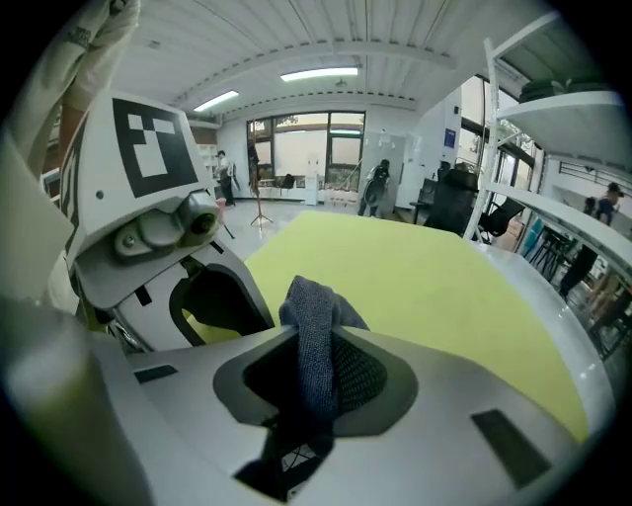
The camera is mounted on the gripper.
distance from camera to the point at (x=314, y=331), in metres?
Approximately 0.09 metres
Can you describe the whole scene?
The camera looks past pale grey gripper parts, one carrying a black and white square marker, toward a yellow-green table surface. Beyond it is a white-walled room with large windows, ceiling lights, a tripod-like stand and several people. White shelving stands on the right.
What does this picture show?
A wide-angle view from a gripper shows a dark blue-grey piece of fabric in front of a yellow-green tabletop, in a bright room with people in the background.
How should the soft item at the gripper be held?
Pinch it gently by a fold.
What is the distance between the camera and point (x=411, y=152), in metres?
Approximately 2.62 metres
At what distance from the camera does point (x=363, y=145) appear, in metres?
Approximately 2.85 metres
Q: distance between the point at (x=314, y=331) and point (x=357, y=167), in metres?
Approximately 4.31 metres
